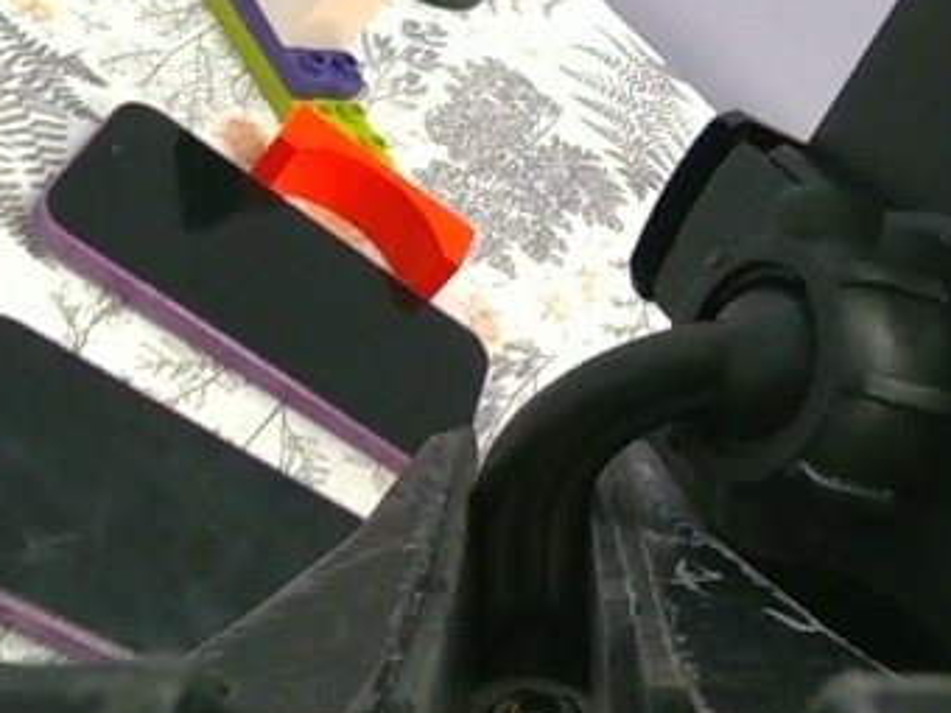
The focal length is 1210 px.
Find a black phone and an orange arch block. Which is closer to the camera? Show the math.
Black phone: pixel (43, 496), depth ≈ 27.9 cm
Orange arch block: pixel (317, 163), depth ≈ 40.6 cm
Compare the depths: 27.9 < 40.6
Answer: black phone
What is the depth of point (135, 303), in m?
0.343
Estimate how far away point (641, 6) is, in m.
0.725
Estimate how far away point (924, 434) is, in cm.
10.9
